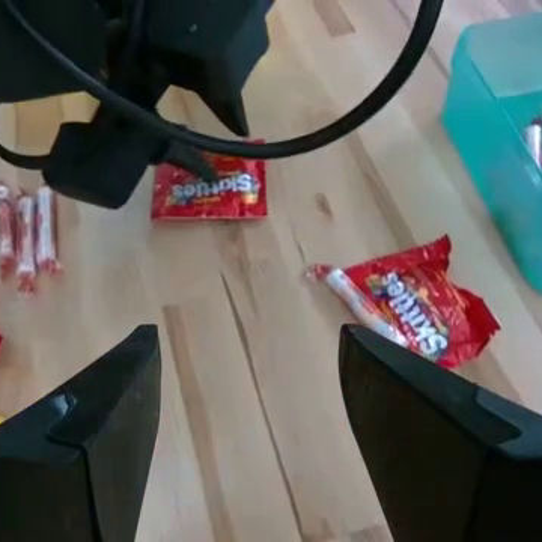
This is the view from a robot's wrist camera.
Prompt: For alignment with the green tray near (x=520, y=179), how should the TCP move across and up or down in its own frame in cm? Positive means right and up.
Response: (+17.0, +0.4)

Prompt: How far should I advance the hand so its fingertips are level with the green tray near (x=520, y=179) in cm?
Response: 19.4

